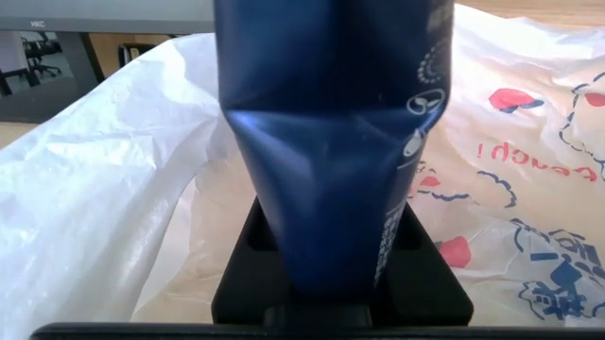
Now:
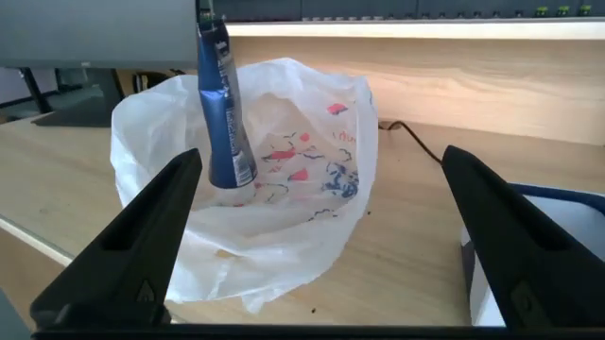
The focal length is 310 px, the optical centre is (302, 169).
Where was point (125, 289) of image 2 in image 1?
on the gripper
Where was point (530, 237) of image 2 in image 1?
on the gripper
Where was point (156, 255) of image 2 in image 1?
on the gripper
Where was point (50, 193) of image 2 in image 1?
out of view
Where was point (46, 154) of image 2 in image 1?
out of view
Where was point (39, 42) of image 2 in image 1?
out of view
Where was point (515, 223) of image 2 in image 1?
on the gripper
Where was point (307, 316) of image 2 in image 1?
out of view
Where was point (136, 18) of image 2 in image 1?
out of view
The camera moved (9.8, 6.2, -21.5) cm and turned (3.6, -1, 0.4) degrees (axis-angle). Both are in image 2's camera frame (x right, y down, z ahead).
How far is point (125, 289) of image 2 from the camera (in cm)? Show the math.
Match in image 1: it moves with the camera, so can't triangulate
Depth by eye ≈ 6.6 cm
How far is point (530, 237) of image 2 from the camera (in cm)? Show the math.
Match in image 1: it moves with the camera, so can't triangulate
Depth by eye ≈ 7.9 cm
